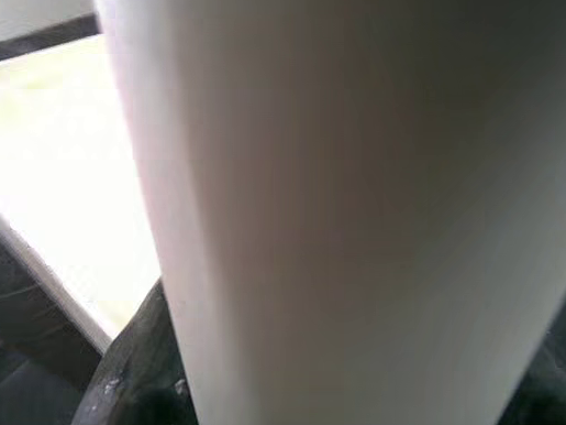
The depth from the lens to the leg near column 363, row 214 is 49mm.
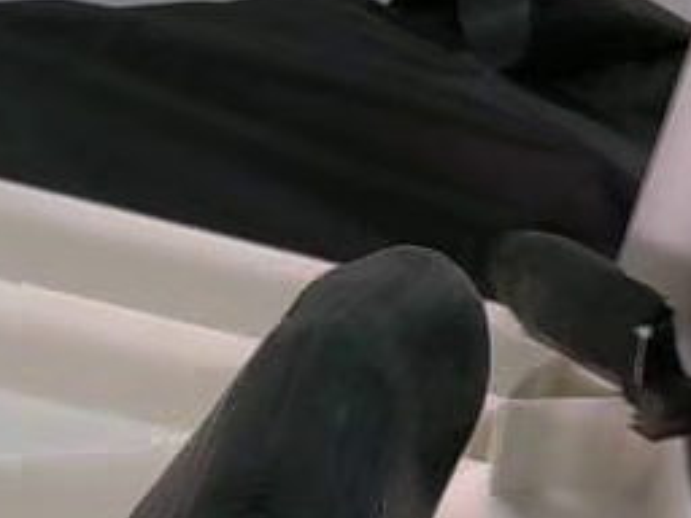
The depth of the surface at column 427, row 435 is 80mm.
